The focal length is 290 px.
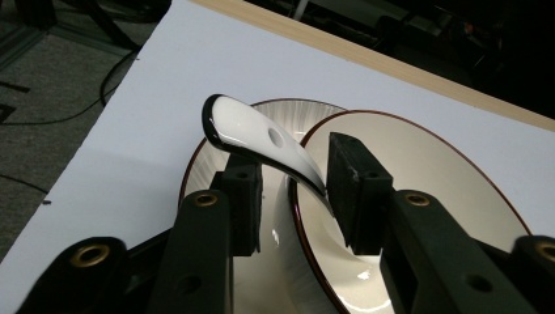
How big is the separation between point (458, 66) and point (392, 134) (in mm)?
1210

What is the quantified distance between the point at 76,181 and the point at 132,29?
4.563 ft

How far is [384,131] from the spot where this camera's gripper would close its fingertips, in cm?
5.9

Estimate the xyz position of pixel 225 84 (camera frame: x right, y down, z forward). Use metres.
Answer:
(-0.042, -0.060, 0.232)

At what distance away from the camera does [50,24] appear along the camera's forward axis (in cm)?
111.7

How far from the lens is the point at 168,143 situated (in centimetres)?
17.8

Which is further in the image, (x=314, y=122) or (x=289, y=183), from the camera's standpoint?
(x=314, y=122)

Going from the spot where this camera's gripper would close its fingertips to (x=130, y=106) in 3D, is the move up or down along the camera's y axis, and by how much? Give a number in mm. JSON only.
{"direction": "up", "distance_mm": 35}

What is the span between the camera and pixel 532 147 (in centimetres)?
35.7

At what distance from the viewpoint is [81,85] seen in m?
1.007

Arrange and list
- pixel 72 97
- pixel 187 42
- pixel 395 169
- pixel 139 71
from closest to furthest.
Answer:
pixel 395 169
pixel 139 71
pixel 187 42
pixel 72 97

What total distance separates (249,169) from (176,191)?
0.300 feet

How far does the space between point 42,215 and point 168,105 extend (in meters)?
0.098

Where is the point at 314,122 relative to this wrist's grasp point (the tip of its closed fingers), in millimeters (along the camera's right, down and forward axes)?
(17, -28, 97)

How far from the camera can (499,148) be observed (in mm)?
323

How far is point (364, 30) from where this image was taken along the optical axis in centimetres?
186.4

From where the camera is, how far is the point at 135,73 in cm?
20.5

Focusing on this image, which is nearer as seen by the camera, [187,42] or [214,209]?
[214,209]

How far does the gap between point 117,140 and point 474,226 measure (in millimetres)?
198

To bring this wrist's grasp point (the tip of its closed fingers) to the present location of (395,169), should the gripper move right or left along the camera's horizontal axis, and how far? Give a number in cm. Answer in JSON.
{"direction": "right", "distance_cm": 5.5}

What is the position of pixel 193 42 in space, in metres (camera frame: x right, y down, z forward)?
(-0.075, -0.102, 0.251)

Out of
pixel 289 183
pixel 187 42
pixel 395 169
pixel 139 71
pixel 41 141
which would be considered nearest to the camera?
pixel 289 183

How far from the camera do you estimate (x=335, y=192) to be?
9.3 cm

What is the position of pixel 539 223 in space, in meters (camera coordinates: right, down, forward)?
(0.244, 0.061, 0.263)

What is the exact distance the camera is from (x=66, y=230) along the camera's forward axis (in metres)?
0.128

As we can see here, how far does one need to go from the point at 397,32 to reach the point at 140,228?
1.196m
